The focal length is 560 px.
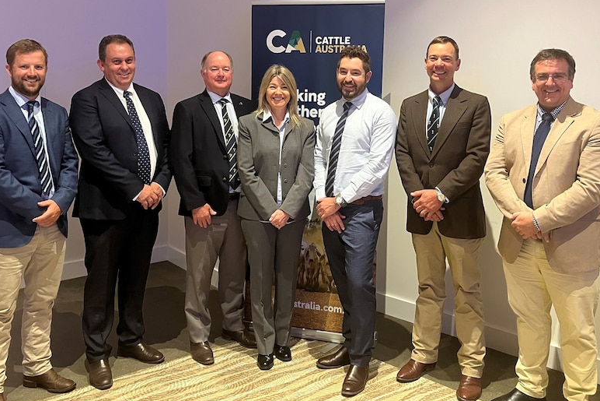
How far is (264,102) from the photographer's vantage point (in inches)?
135

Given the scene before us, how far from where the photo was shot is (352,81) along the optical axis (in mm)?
3182

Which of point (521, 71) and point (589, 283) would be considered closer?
point (589, 283)

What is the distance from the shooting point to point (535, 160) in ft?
9.23

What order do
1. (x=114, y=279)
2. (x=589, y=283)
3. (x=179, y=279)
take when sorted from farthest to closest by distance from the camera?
(x=179, y=279)
(x=114, y=279)
(x=589, y=283)

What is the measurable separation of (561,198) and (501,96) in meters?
1.20

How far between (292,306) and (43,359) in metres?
1.48

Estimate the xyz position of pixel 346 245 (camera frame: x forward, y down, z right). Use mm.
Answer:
(3246, 261, 268)

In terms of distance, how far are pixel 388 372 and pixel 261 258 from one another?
1.05 meters

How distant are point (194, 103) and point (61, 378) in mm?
1787

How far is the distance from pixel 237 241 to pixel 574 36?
2.40 m

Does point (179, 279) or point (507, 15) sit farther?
point (179, 279)

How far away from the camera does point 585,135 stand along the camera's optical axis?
8.74 feet

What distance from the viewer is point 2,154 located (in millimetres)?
2806

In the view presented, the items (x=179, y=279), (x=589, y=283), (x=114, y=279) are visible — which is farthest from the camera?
(x=179, y=279)

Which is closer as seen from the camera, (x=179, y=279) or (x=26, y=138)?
(x=26, y=138)

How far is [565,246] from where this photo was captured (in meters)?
2.72

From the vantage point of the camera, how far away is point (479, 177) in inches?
122

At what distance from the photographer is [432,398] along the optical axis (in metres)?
3.14

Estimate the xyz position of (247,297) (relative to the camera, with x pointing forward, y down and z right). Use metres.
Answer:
(3.99, 0.69, -0.37)

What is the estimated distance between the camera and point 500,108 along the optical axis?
3.67 metres

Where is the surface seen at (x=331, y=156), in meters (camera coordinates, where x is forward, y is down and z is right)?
(3.31, -0.26, 0.19)

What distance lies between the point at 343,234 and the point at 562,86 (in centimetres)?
137
